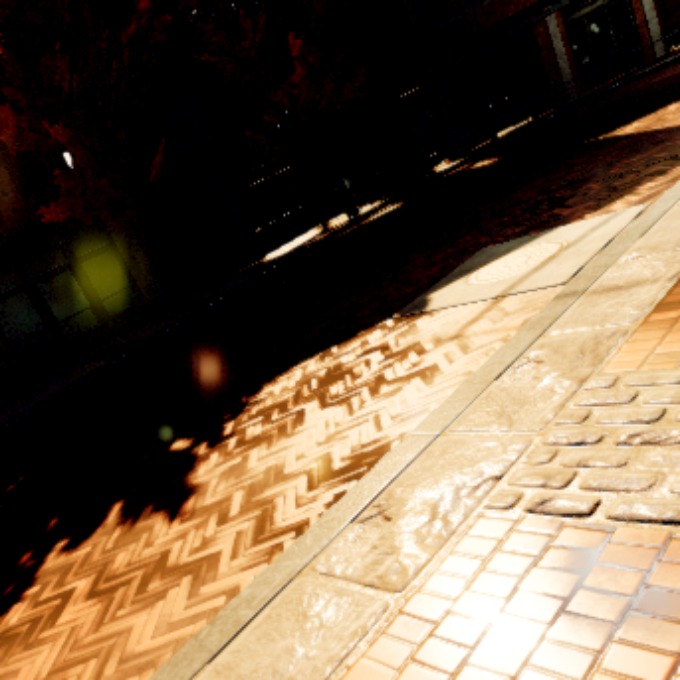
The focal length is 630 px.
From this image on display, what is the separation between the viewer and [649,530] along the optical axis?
94.3 inches

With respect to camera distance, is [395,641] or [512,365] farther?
[512,365]

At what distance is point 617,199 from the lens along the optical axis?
8.13 meters

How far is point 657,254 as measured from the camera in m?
5.20

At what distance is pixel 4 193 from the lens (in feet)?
56.2

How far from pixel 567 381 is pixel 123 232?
1698 centimetres

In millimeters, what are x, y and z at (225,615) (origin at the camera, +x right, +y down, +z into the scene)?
(-555, 1327, 2843)

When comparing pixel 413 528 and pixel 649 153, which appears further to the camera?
pixel 649 153

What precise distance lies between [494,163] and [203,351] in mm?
10858

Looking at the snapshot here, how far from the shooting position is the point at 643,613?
205 cm

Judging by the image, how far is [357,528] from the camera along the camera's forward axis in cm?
315

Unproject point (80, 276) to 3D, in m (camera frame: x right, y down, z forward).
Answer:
(-7.63, -1.76, 18.15)

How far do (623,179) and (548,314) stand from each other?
4.94 m

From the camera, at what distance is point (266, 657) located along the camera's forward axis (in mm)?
2465

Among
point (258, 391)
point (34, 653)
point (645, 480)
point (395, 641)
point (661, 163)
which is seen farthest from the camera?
point (661, 163)

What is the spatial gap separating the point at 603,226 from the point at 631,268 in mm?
2145

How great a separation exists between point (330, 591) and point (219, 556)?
4.17 feet

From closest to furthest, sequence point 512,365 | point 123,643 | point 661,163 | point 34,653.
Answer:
1. point 123,643
2. point 34,653
3. point 512,365
4. point 661,163

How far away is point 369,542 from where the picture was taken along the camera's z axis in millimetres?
2988

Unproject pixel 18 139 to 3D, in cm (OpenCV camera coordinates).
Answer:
(-742, -449, 1454)

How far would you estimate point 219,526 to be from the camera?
4.16 meters

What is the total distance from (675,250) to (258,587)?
4.00 m

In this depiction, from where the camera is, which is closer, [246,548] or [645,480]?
[645,480]
